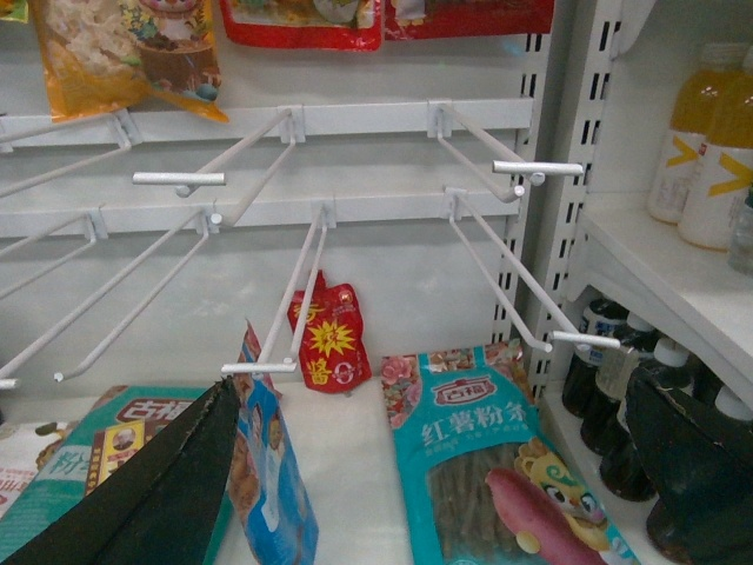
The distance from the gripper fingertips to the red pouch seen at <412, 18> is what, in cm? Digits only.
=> 43.0
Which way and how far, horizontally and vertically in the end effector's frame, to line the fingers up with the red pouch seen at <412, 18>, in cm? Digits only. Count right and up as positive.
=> [1.6, 7.1]
